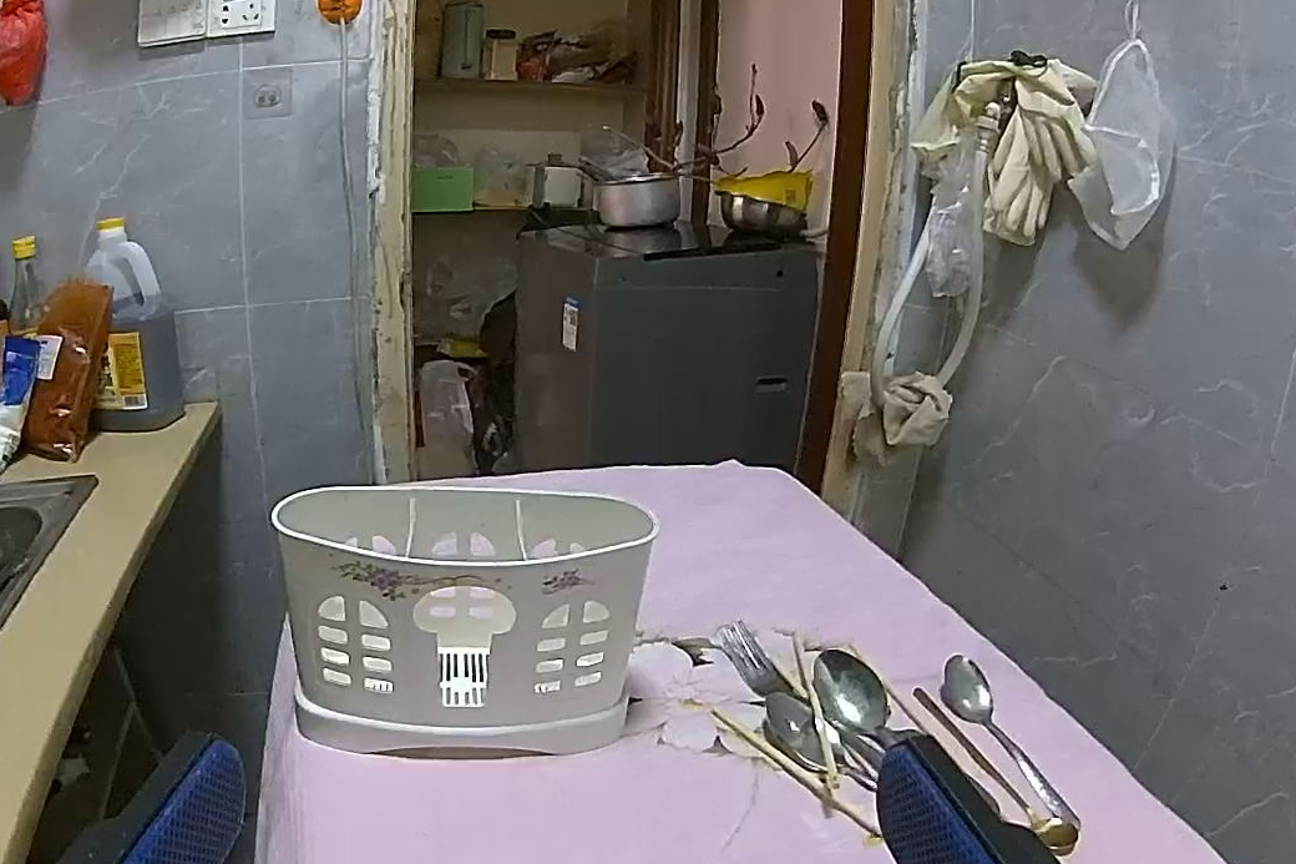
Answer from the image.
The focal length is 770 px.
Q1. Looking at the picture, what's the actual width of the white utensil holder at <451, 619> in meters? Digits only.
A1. 0.175

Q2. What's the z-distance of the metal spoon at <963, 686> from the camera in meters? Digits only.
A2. 0.420

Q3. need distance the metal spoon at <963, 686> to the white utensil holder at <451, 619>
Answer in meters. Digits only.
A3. 0.312

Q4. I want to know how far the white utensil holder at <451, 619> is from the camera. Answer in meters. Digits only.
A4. 0.354

